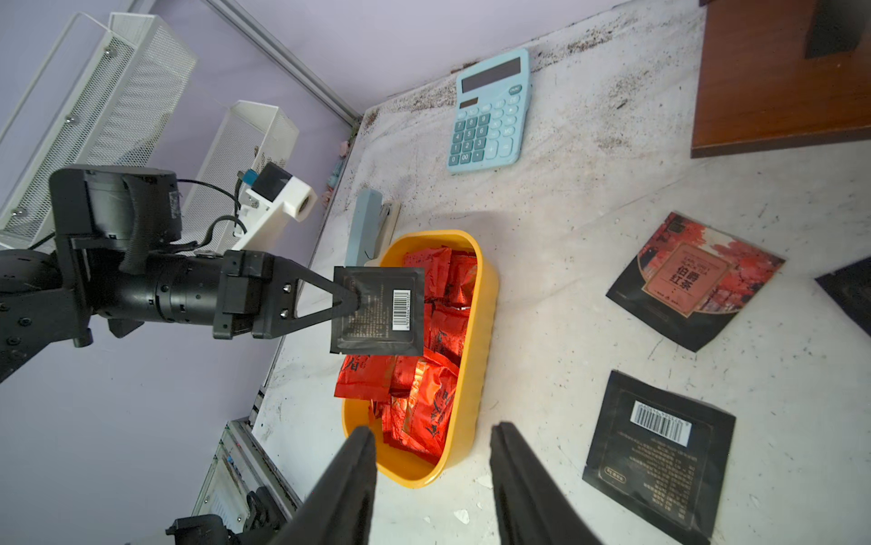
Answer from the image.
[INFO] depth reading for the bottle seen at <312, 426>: no bottle visible
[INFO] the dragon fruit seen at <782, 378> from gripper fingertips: not in view
[INFO] sideways move to the black barcoded sachet seen at <376, 311>: 2.1 inches to the left
